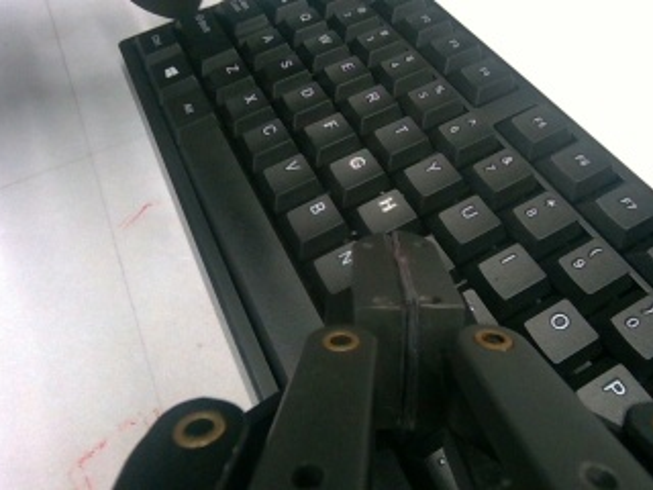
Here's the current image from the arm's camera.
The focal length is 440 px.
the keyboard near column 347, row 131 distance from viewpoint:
148 mm
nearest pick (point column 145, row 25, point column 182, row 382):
point column 182, row 382
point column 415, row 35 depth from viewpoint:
173 mm
